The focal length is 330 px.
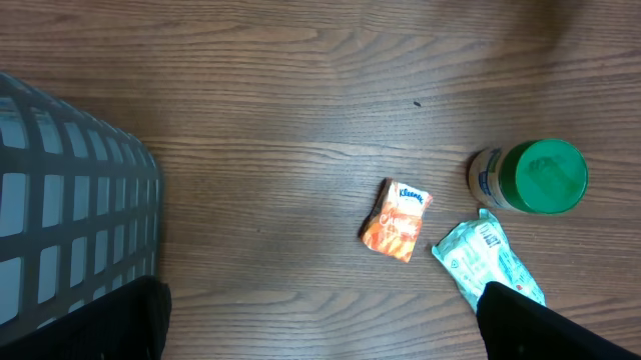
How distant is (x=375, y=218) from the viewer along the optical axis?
13.01 inches

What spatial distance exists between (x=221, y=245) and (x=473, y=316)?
0.289 meters

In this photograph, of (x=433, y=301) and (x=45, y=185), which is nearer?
(x=45, y=185)

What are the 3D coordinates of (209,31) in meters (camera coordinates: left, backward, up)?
(0.120, -0.347, 0.160)

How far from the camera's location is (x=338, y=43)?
35.2cm

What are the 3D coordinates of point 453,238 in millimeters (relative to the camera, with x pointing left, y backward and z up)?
(-142, -350, -62)

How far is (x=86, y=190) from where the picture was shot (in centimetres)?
19.7

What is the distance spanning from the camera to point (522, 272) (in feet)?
1.097

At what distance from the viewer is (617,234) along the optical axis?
1.205 ft

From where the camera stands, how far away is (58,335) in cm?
6.1

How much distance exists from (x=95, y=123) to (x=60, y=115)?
0.048 meters

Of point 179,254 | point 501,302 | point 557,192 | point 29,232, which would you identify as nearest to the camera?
point 501,302

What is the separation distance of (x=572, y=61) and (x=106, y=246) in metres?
0.489

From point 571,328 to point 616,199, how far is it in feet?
1.361

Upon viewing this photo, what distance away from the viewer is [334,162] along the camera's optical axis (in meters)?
0.353

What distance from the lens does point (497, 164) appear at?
299 mm

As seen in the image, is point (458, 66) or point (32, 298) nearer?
point (32, 298)

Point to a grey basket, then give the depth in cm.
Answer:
(60, 200), 17.2 cm
